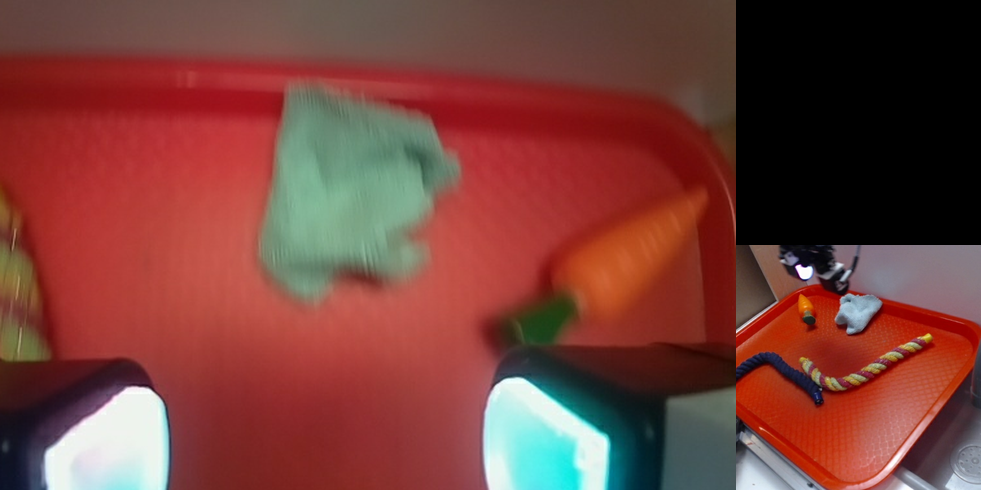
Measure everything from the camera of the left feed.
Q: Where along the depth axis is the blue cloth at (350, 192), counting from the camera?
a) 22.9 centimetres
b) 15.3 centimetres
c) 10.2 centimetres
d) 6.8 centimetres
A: b
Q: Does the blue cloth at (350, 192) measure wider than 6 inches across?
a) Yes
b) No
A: b
